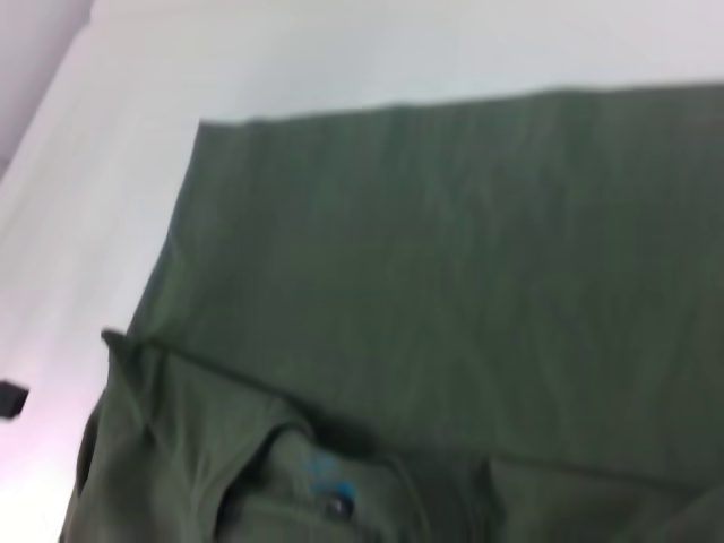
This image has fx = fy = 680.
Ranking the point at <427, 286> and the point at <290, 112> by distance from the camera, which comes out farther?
the point at <290, 112>
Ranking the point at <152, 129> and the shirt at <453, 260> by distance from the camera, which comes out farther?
the point at <152, 129>
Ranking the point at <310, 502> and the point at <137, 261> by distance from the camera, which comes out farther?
the point at <137, 261>
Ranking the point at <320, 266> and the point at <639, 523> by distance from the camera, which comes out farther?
the point at <320, 266>
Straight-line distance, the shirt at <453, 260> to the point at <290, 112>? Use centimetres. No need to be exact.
roughly 23 centimeters
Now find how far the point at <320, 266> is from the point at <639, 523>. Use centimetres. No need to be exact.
roughly 24 centimeters
